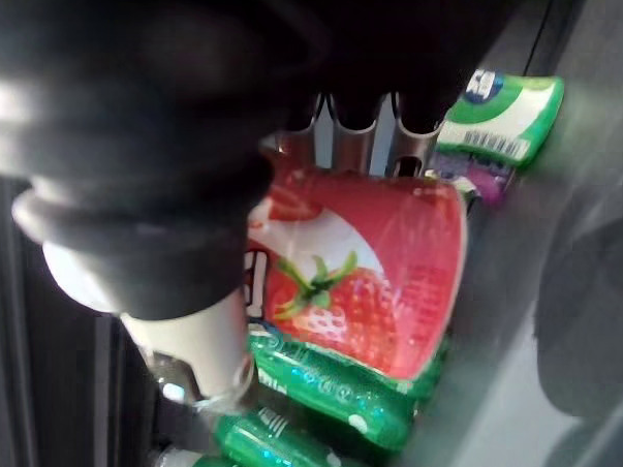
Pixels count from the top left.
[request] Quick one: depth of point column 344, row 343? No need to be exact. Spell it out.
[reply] nine centimetres
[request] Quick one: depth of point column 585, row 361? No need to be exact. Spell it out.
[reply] eleven centimetres
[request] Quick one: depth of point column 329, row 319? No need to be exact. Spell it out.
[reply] nine centimetres
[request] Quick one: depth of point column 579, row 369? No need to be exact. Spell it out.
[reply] eleven centimetres
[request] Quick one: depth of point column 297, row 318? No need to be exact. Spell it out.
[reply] nine centimetres
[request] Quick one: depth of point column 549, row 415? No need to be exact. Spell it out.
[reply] eleven centimetres
